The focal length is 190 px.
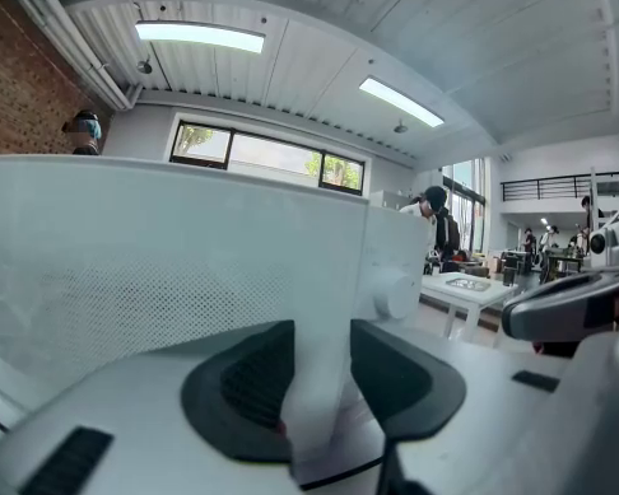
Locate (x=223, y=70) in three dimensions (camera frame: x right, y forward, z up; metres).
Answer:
(-1.109, 1.711, 2.150)

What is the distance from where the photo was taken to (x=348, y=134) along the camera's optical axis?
304.8cm

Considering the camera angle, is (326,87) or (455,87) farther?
(326,87)

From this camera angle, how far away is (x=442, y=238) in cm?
368.8

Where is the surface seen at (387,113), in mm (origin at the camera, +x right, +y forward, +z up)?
(1141, 2298, 1961)

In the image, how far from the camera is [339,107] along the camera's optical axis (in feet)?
7.717

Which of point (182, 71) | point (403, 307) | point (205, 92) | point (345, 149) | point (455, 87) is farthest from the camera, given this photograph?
point (345, 149)

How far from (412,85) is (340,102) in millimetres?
997

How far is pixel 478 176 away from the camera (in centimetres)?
497.2

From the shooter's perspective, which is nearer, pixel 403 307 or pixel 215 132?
pixel 403 307

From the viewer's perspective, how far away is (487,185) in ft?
15.734

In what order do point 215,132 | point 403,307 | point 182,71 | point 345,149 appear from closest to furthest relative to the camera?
point 403,307, point 182,71, point 215,132, point 345,149

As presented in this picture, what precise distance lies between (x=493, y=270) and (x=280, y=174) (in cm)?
657.5

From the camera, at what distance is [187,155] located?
2.545 metres

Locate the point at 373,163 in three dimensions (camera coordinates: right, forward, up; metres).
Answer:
(1.275, 3.467, 1.668)

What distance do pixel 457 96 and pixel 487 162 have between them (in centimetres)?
551.8

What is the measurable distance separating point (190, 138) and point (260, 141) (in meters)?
1.148

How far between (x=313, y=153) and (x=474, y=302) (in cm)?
327.5

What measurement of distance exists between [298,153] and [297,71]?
1.480m

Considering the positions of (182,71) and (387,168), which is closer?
(182,71)

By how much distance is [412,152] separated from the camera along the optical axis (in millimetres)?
3373

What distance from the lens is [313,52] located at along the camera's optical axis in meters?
1.414

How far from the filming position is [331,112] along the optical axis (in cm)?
251.5
